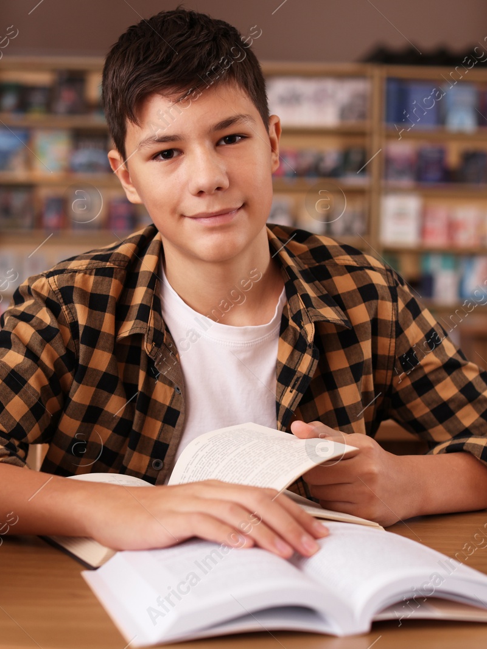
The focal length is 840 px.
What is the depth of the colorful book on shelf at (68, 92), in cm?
544.9
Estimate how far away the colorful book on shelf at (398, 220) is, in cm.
549.2
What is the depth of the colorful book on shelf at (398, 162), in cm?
553.5
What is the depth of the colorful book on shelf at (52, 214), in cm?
554.7
